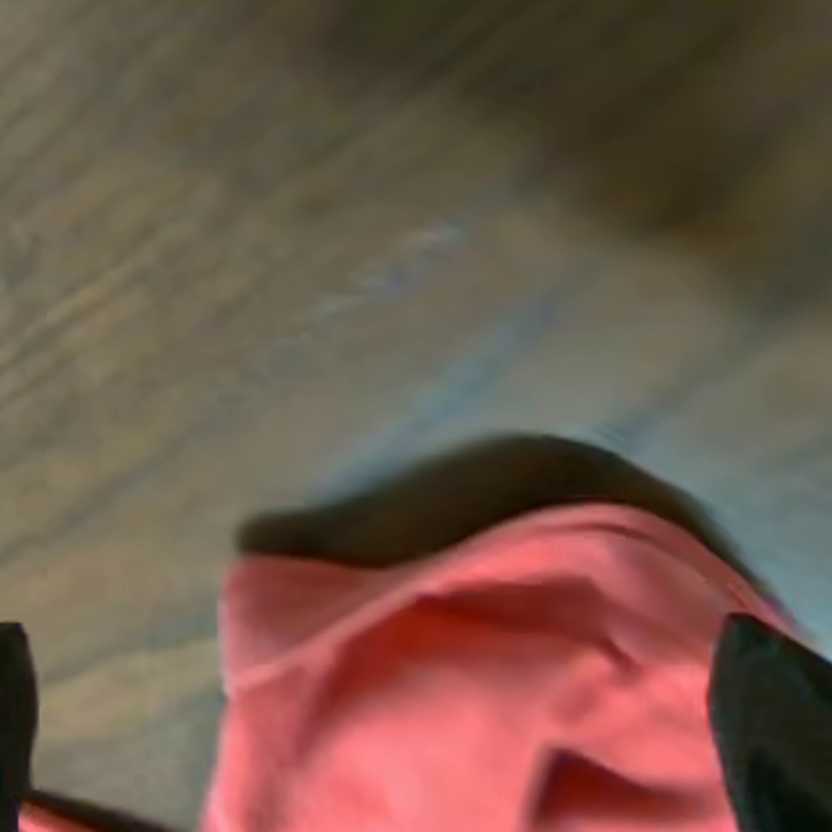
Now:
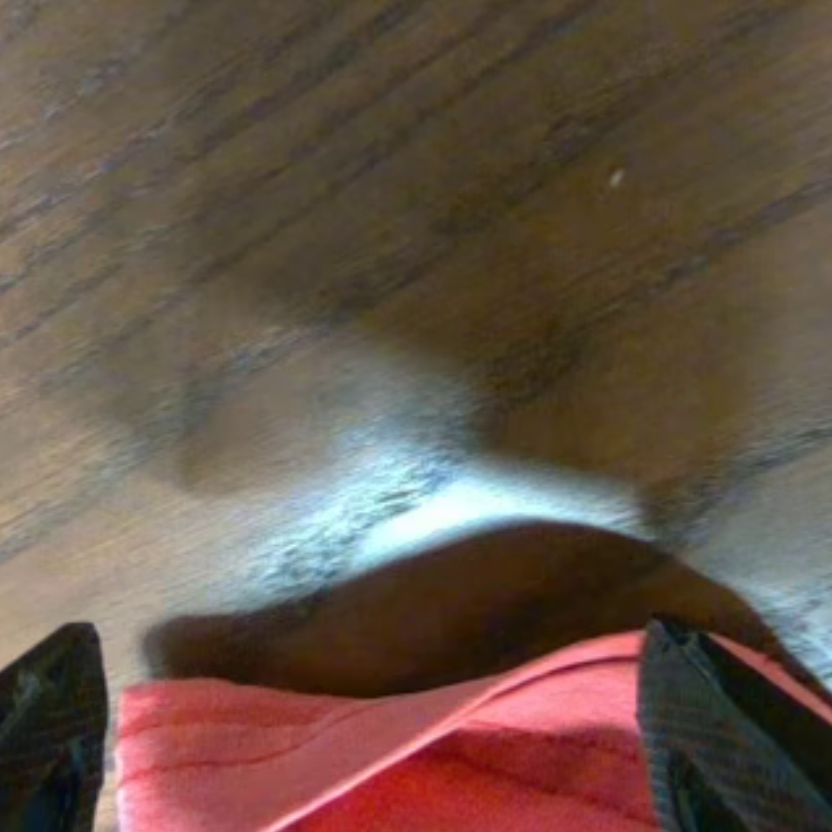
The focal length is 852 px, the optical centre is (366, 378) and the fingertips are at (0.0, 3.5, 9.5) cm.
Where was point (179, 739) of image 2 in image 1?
[262, 593]
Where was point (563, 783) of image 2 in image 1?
[538, 621]
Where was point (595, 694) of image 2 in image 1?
[560, 554]
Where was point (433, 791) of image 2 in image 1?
[437, 626]
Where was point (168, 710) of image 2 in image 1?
[254, 575]
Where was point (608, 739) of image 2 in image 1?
[569, 587]
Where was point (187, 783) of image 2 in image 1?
[268, 622]
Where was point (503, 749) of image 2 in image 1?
[490, 595]
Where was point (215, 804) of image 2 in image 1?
[288, 635]
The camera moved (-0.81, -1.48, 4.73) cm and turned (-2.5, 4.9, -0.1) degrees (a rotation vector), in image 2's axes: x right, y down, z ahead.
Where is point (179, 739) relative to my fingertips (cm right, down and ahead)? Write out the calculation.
Same point in image 1: (262, 593)
Lens distortion: small
Corrected for the turn = (262, 593) rotated by (2.5, -4.9, 0.1) degrees = (188, 556)
Shift in y = 556 - 739 = -183 px
Pixels from centre = 556 - 378 = 178 px
Depth = (focal length * move down - pixels from centre * move ahead) / shift = (852 * (-1.48) - 178 * 4.73) / (-183) = (-1260.96 - 841.94) / (-183) = -2102.9 / (-183) = 11.5 cm
Right of the camera = (x - centre x) * depth / focal length = (179 - 366) * 11.5 / 852 = -2.5 cm
Down from the camera = (y - centre y) * depth / focal length = (739 - 378) * 11.5 / 852 = 4.9 cm
From the fingertips = (right, down, depth) - fingertips = (-2.5, 4.9, 11.5) - (0.0, 3.5, 9.5) = (-2.5, 1.4, 2.0) cm
Would closing now pinch that exact spot? no
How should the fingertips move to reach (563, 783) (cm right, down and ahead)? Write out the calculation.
Same point in image 1: (538, 621)
Lens distortion: small
Corrected for the turn = (538, 621) rotated by (2.5, -4.9, 0.1) degrees = (461, 579)
Shift in y = 579 - 783 = -204 px
Pixels from centre = 579 - 378 = 201 px
Depth = (focal length * move down - pixels from centre * move ahead) / shift = (852 * (-1.48) - 201 * 4.73) / (-204) = (-1260.96 - 950.73) / (-204) = -2211.69 / (-204) = 10.8 cm
Right of the camera = (x - centre x) * depth / focal length = (563 - 366) * 10.8 / 852 = 2.5 cm
Down from the camera = (y - centre y) * depth / focal length = (783 - 378) * 10.8 / 852 = 5.1 cm
From the fingertips = (right, down, depth) - fingertips = (2.5, 5.1, 10.8) - (0.0, 3.5, 9.5) = (2.5, 1.6, 1.3) cm
Would closing now pinch that exact spot? no
